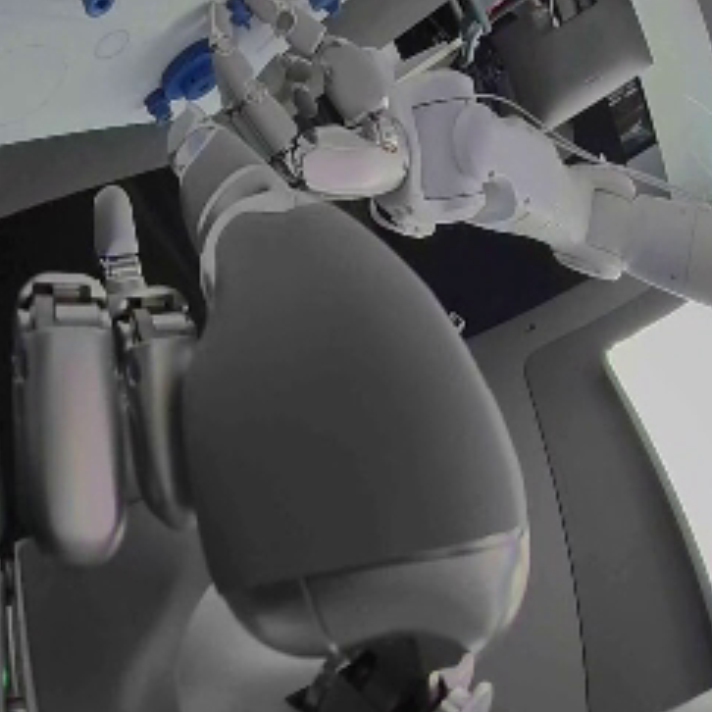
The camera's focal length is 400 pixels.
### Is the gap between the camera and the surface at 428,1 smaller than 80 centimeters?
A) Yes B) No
A

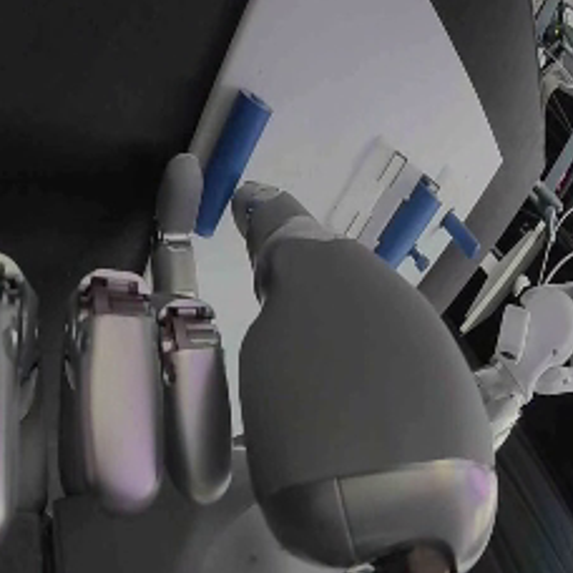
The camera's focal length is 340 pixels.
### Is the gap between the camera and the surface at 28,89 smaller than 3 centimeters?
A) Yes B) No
B

